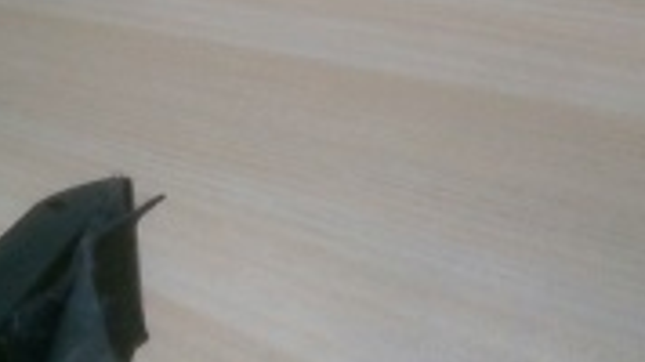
Weighing the surface at 436,215 against the surface at 237,106 for camera distance, the nearer is the surface at 436,215.
The camera is separated from the surface at 509,327 by 6 inches.
Relative to the surface at 625,150, the surface at 48,186 is further back by 2 inches.
The range from the camera to the surface at 577,215 is 7 inches.
The image puts the surface at 570,215 at a depth of 7 inches.
